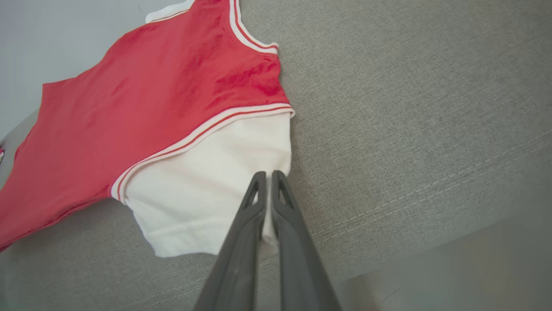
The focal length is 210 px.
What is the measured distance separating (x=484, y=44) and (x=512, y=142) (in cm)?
7.8

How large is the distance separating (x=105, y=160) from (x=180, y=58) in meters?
0.136

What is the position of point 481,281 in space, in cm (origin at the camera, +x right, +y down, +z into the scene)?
(15.0, 8.0, 14.6)

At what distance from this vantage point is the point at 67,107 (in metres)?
0.288

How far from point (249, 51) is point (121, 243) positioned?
0.224m

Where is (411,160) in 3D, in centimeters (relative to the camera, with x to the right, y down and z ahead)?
(9.7, -0.9, 15.0)

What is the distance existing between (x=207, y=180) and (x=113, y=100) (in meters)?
0.204

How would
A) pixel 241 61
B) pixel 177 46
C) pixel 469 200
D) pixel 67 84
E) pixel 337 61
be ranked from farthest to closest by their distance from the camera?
pixel 67 84 > pixel 177 46 > pixel 241 61 > pixel 337 61 > pixel 469 200

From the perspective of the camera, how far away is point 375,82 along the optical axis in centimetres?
17.1

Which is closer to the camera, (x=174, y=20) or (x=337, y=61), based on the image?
(x=337, y=61)

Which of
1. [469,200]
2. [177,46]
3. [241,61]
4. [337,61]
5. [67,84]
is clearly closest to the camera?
[469,200]

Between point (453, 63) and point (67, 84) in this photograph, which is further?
point (67, 84)

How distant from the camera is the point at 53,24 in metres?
0.478

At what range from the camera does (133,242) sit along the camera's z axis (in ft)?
0.628

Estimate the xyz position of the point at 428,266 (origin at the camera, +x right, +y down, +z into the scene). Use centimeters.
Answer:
(10.9, 6.7, 14.7)

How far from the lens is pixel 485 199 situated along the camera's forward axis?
0.452ft

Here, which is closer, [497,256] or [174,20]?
[497,256]

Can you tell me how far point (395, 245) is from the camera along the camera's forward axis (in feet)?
0.488

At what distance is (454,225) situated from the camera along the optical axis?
0.467ft

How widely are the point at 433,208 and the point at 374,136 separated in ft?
0.212

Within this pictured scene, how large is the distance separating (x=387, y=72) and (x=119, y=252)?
0.937 ft

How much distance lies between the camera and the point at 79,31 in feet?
1.657

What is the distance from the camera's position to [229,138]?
0.165 meters
